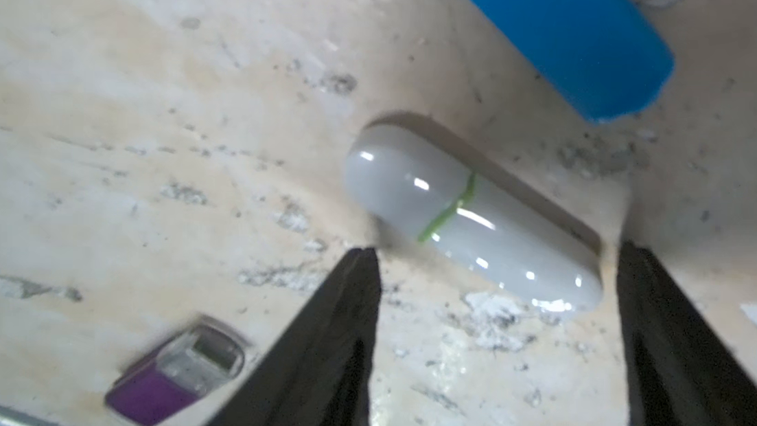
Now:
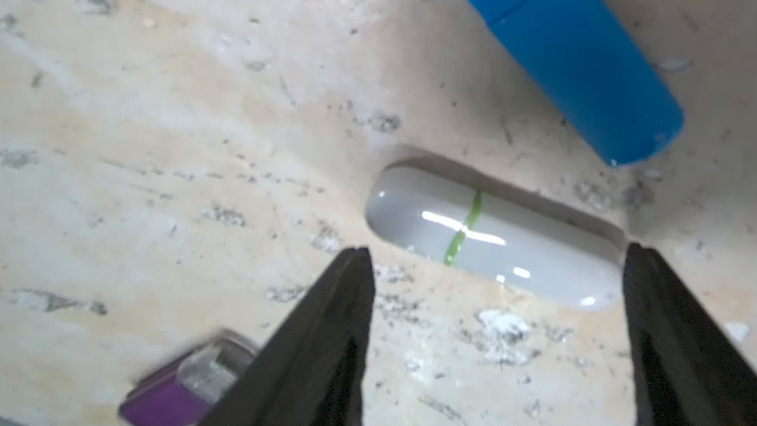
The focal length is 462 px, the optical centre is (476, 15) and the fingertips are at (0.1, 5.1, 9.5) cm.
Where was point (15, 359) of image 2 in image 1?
[2, 346]
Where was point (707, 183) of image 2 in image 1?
[710, 143]
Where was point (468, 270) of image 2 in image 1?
[451, 249]
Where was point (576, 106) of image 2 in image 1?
[548, 55]
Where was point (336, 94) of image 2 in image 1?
[282, 52]
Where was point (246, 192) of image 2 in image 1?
[201, 167]
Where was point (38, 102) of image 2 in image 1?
out of view
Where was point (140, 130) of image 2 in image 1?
[82, 101]
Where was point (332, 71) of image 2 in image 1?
[273, 26]
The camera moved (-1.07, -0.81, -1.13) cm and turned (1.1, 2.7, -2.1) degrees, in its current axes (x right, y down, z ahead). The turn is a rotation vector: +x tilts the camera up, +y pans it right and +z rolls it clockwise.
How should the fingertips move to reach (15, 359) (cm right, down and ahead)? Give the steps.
Same point in image 1: (2, 346)
Lens distortion: small
With the camera's turn undone = (2, 346) rotated by (-1.1, -2.7, 2.1) degrees = (-65, 358)
Parallax in x = -65 - 15 = -80 px
Pixels from centre = -65 - 476 = -541 px
Depth = (focal length * move right - pixels from centre * move ahead) / parallax = (462 * (-1.07) - (-541) * (-1.13)) / (-80) = (-494.34 - 611.33) / (-80) = -1105.67 / (-80) = 13.8 cm
Right of the camera ≈ -13.8 cm
Down from the camera ≈ 9.6 cm
Offset = (right, down, depth) - fingertips = (-13.8, 9.6, 13.8) - (0.1, 5.1, 9.5) = (-13.9, 4.5, 4.3) cm
Between the fingers? no
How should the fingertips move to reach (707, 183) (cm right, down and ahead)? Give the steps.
Same point in image 1: (710, 143)
Lens distortion: small
With the camera's turn undone = (710, 143) rotated by (-1.1, -2.7, 2.1) degrees = (680, 158)
Parallax in x = 680 - 707 = -27 px
Pixels from centre = 680 - 476 = 204 px
Depth = (focal length * move right - pixels from centre * move ahead) / parallax = (462 * (-1.07) - 204 * (-1.13)) / (-27) = (-494.34 - (-230.52)) / (-27) = -263.82 / (-27) = 9.8 cm
Right of the camera ≈ 4.9 cm
Down from the camera ≈ 3.3 cm
Offset = (right, down, depth) - fingertips = (4.9, 3.3, 9.8) - (0.1, 5.1, 9.5) = (4.8, -1.8, 0.3) cm
Between the fingers? maybe
